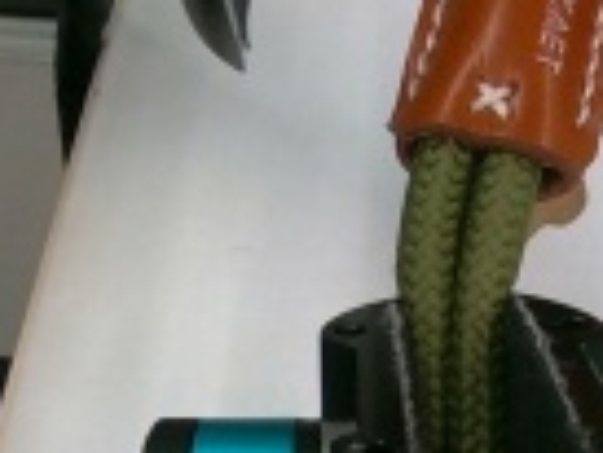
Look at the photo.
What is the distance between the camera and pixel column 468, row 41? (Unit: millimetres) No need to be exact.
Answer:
91
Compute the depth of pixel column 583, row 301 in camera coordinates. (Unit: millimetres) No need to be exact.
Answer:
300
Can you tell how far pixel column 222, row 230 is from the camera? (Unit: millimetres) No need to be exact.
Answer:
326
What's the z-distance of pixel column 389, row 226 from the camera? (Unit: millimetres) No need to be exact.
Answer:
325
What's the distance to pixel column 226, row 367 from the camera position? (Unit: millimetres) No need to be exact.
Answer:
284
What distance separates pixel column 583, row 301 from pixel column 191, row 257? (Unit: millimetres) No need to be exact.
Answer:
127
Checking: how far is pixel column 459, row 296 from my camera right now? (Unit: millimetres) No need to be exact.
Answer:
90
